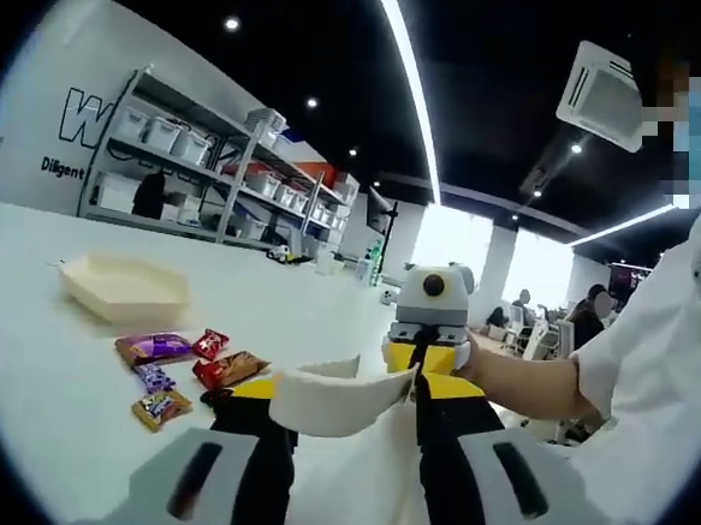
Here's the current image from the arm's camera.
What's the length of the vector from the spot at pixel <433, 97> to the spot at pixel <209, 113>?
A: 1.22m B: 2.42m

B

Is the gap between the camera and the spot at pixel <493, 291> smaller than 10m?
A: Yes B: No

A

Find the distance between the spot at pixel <433, 97> and the camera.
A: 3.70m B: 2.41m

B

Could you check if the spot at pixel <209, 113> is closer to the camera than 0.94m?
A: No B: Yes

A

